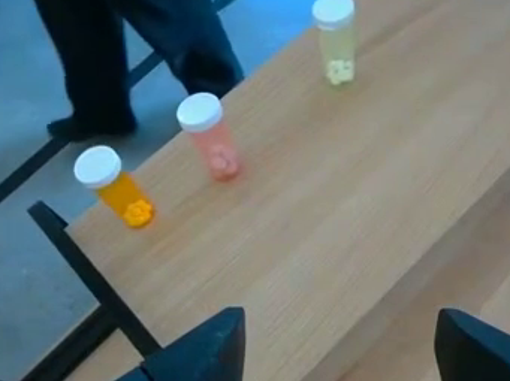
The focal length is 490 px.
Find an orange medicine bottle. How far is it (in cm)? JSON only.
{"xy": [99, 174], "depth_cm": 28.1}
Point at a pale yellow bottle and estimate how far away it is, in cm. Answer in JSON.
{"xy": [335, 9], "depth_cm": 30.7}
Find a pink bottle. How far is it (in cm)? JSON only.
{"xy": [202, 108], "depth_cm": 28.8}
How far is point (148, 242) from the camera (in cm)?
32.7
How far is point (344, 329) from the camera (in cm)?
28.1
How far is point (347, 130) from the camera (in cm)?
34.1
